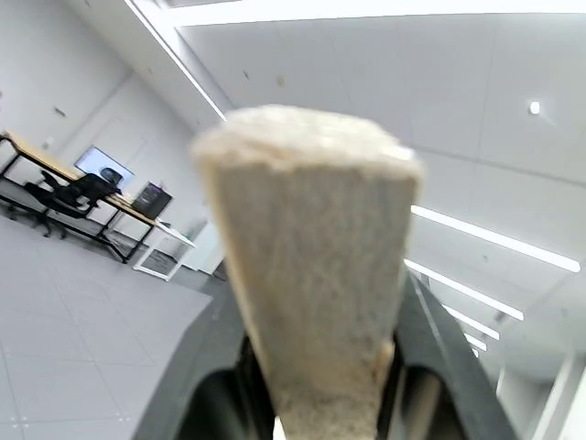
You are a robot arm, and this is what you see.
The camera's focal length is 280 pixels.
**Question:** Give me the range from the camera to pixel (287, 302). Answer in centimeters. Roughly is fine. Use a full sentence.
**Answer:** The z-distance from the camera to pixel (287, 302) is 5 centimeters.

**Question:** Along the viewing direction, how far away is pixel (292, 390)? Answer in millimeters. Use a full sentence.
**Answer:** The z-distance from the camera to pixel (292, 390) is 62 millimeters.

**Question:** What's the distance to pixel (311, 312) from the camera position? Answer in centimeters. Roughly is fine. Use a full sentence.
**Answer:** Looking through the camera, pixel (311, 312) is about 5 centimeters away.

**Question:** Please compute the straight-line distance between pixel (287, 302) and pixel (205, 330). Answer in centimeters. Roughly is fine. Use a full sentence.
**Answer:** Pixel (287, 302) and pixel (205, 330) are 2 centimeters apart.

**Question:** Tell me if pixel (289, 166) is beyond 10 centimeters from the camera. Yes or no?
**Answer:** no

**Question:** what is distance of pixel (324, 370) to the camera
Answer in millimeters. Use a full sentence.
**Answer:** From where the picture was taken, pixel (324, 370) is about 59 millimeters away.

